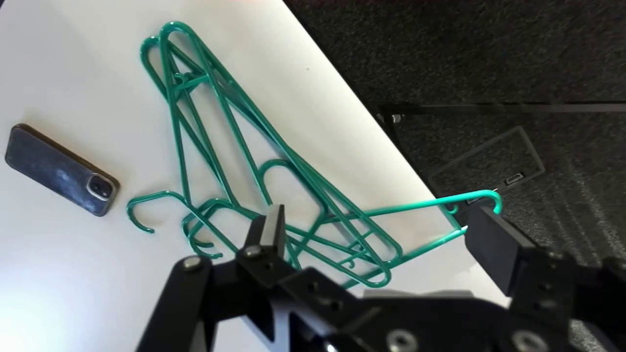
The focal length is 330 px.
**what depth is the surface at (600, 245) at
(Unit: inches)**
51.9 in

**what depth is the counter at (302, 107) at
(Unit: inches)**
15.6 in

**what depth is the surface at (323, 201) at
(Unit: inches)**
17.6 in

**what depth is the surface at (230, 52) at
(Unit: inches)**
14.8 in

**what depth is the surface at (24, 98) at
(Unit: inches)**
17.2 in

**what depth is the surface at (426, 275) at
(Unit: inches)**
19.4 in

